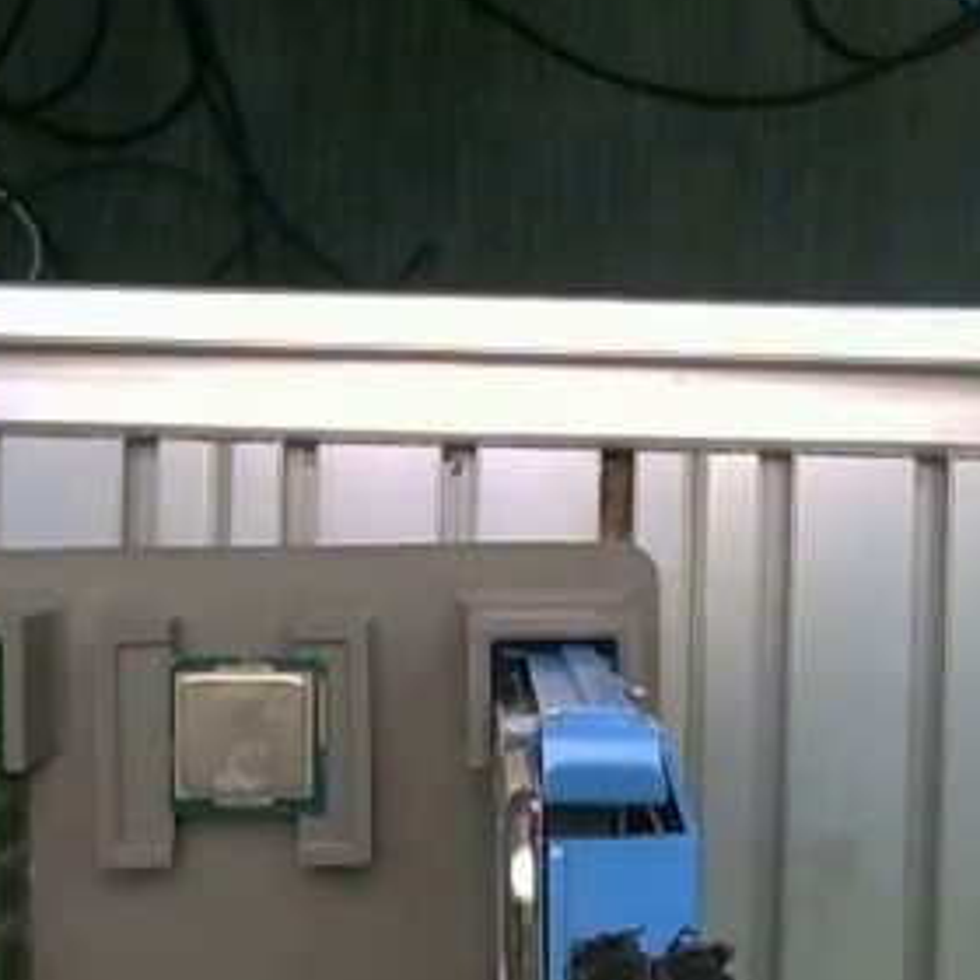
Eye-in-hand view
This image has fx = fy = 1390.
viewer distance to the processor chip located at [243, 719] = 32.5 cm
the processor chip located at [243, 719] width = 3.5 cm
